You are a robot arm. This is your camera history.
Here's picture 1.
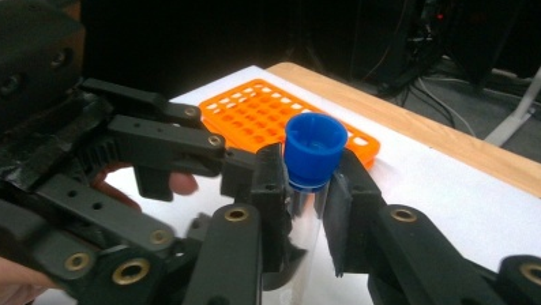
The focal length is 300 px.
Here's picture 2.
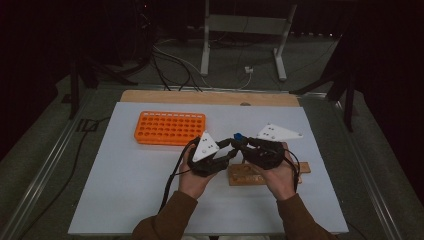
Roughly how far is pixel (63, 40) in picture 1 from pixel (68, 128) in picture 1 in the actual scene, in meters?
0.03
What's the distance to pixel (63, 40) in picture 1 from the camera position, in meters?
0.09
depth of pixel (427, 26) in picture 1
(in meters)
1.73
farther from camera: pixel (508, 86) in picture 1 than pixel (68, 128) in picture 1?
Yes.
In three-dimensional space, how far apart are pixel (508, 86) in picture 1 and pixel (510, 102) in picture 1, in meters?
0.16
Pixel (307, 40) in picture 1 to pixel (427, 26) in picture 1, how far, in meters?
0.76
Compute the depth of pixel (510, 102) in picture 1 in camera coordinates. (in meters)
1.58
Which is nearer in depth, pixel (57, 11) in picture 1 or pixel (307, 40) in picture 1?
pixel (57, 11) in picture 1
